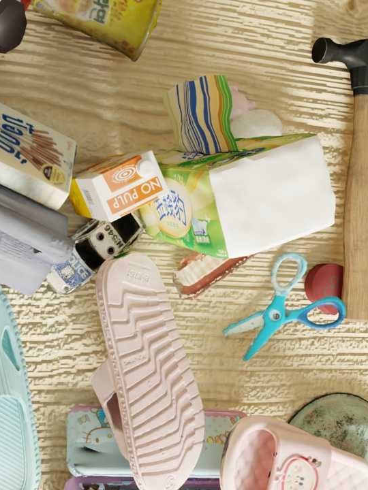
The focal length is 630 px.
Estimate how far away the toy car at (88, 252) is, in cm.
62.0
